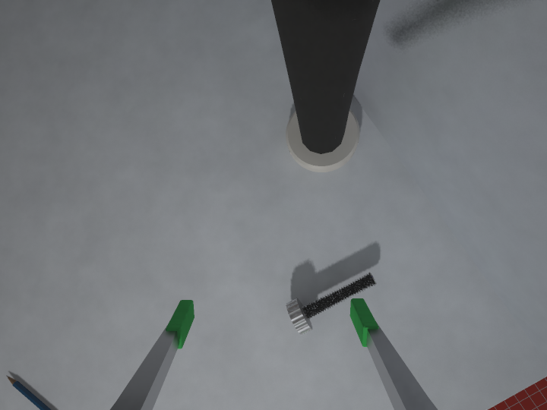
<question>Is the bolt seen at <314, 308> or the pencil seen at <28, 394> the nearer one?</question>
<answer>The bolt is closer.</answer>
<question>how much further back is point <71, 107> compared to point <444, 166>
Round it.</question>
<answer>Point <71, 107> is farther by 17 cm.</answer>
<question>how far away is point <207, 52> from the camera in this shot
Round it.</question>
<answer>Depth: 46 cm.</answer>
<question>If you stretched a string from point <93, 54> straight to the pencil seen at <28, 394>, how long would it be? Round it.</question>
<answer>Somewhere around 48 cm.</answer>
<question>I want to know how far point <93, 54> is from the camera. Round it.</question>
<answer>It's about 48 cm away.</answer>
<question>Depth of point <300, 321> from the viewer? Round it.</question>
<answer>It's about 36 cm away.</answer>
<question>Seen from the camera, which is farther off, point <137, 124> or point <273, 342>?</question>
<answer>The more distant is point <137, 124>.</answer>
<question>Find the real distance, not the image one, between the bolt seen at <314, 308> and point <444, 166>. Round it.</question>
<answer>Somewhere around 20 cm.</answer>
